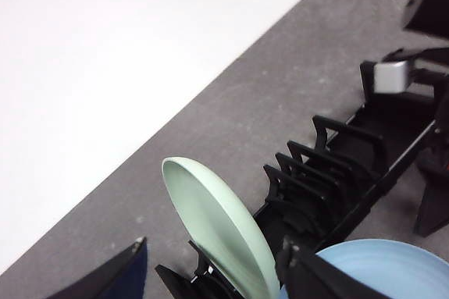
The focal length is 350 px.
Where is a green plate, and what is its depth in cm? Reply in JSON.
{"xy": [220, 224], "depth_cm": 43.4}
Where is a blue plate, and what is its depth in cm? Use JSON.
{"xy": [400, 270], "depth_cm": 37.7}
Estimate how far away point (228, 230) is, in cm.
42.1
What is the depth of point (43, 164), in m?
0.725
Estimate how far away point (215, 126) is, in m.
0.723
